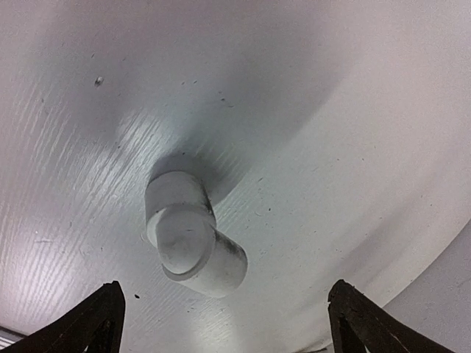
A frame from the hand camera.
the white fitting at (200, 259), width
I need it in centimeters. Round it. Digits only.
3
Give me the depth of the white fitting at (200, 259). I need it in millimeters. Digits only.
104
